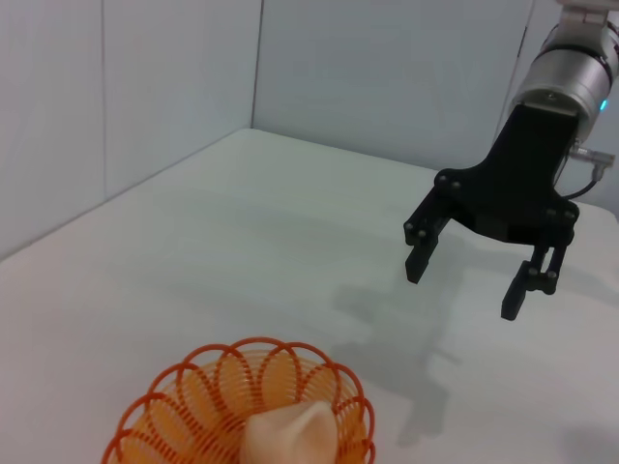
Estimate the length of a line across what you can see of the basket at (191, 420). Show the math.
Actual size ≈ 14.2 cm
Opposite edges: (136, 400), (368, 400)
Size in the image = 368 - 136 = 232 px
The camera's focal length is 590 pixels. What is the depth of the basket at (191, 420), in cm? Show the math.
Distance = focal length × actual size / size in the image = 590 × 14.2 / 232 = 36.1 cm
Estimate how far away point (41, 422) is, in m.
0.380
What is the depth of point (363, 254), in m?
0.642
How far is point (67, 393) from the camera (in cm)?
40.6
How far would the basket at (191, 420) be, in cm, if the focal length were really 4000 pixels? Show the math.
Distance = focal length × actual size / size in the image = 4000 × 14.2 / 232 = 244.8 cm
